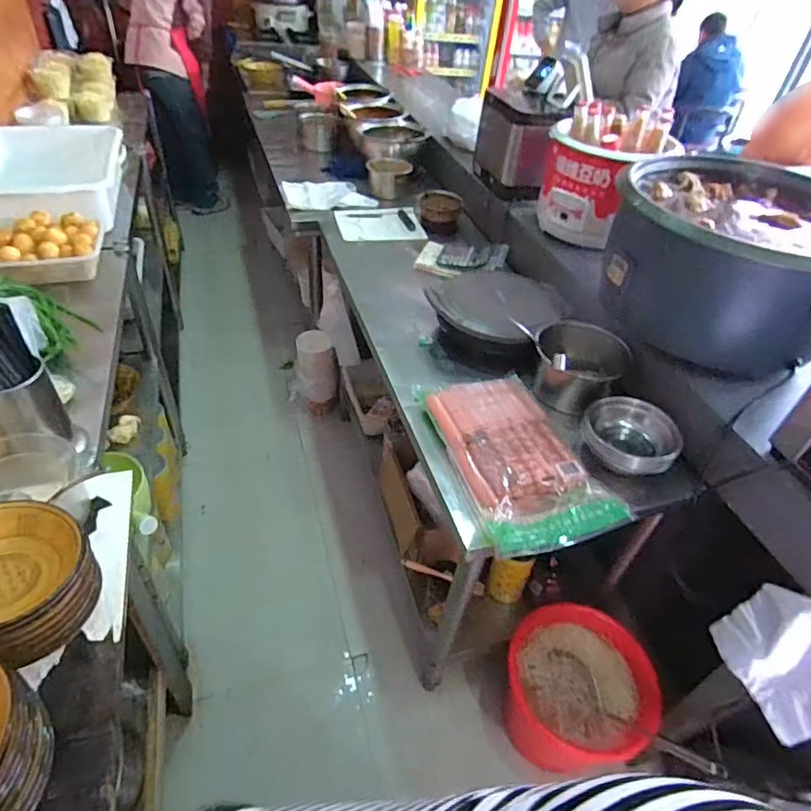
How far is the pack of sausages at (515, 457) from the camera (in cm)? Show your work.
Edges: (484, 381), (569, 547)
Real size ~ 33.0 cm
Size in the image = sqrt((569 - 484)**2 + (547 - 381)**2) = 186 px
Focal length ~ 540 px
Distance from the camera = focal length * real size / size in the image = 540 * 33.0 / 186 = 95.8 cm
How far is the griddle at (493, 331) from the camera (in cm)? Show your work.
Edges: (431, 307), (564, 307)
Real size ~ 30.2 cm
Size in the image = 564 - 431 = 133 px
Distance from the camera = focal length * real size / size in the image = 540 * 30.2 / 133 = 122.6 cm
